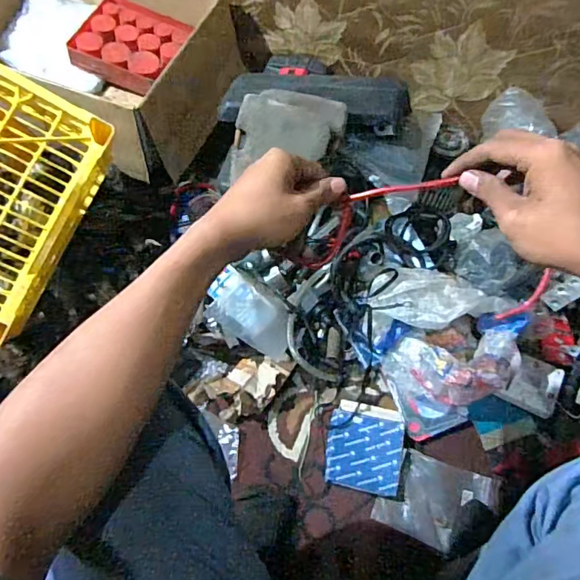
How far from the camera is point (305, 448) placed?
748 mm

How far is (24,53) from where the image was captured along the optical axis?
2.871 ft

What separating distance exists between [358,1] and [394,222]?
0.380 meters

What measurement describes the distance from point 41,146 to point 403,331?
56.1 centimetres

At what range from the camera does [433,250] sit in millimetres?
850

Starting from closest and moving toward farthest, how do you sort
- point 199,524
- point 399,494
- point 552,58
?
point 199,524
point 399,494
point 552,58

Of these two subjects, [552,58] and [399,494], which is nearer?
[399,494]

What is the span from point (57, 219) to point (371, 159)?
47.2cm

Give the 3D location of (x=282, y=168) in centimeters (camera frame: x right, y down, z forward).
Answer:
(-0.6, -9.9, 38.8)

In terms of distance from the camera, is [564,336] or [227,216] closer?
[227,216]

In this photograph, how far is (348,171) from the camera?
76.1 centimetres

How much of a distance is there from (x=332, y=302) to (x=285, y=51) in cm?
51.4

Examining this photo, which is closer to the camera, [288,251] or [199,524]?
[199,524]

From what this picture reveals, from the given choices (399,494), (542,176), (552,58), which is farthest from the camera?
(552,58)

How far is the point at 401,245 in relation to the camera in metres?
0.832

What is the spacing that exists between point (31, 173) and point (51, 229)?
0.235 feet

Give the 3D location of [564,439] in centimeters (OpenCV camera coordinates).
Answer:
(40.8, 22.3, 71.0)

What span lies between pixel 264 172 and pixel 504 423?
581 mm

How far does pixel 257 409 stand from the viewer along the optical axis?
0.743 metres

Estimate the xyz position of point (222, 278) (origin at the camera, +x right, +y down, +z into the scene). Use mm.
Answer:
(-104, -18, 729)

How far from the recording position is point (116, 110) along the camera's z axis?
70.5cm

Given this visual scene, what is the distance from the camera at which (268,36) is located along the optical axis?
90.4 centimetres

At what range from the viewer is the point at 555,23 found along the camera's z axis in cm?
73.3
